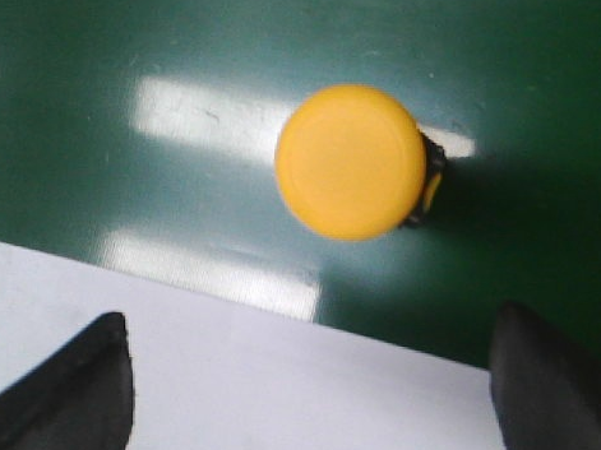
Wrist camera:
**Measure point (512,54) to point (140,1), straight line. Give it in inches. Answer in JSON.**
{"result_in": 6}

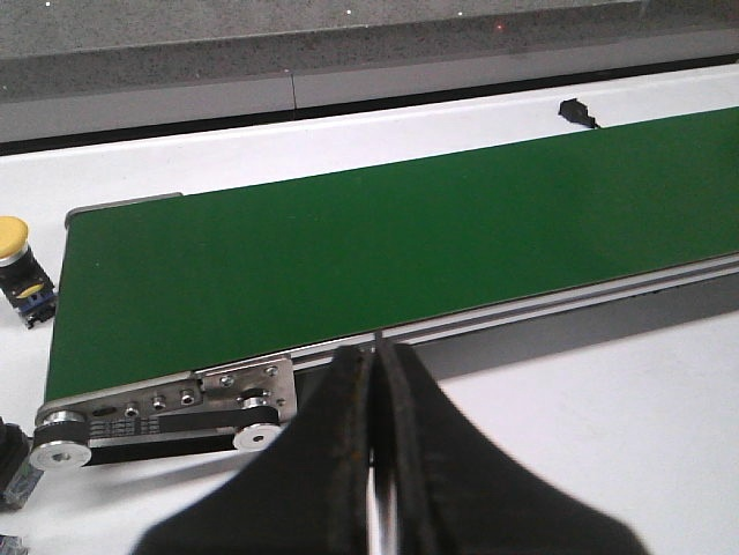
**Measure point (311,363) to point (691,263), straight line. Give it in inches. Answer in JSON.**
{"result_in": 10}

